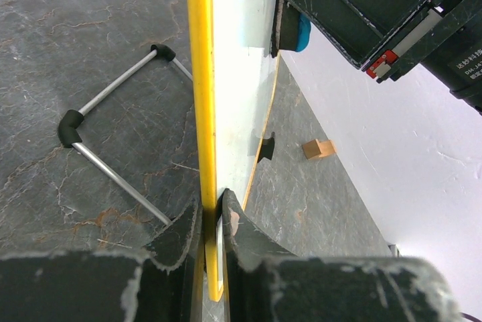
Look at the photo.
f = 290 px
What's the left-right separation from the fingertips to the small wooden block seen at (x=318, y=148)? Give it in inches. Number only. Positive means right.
6.4

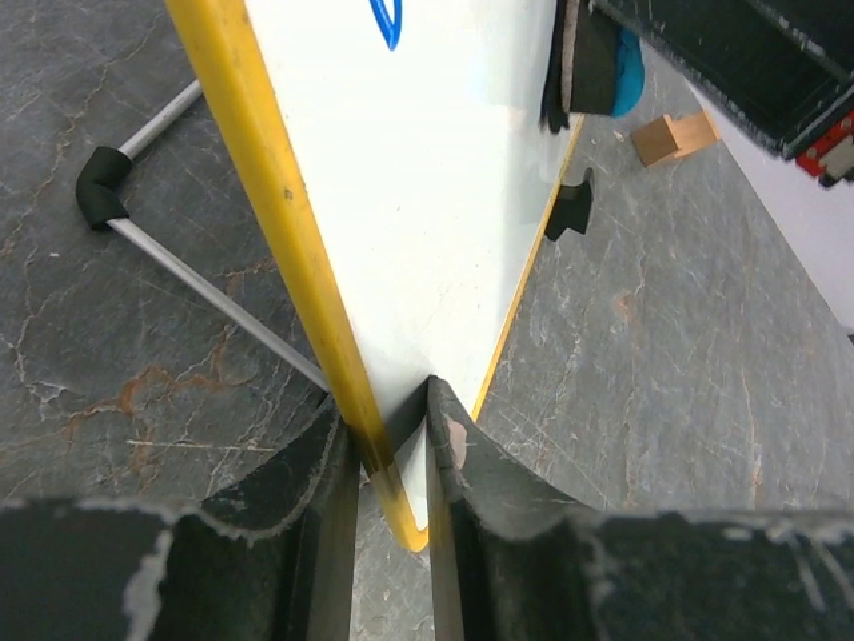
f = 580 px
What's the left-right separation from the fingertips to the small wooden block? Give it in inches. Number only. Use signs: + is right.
7.3

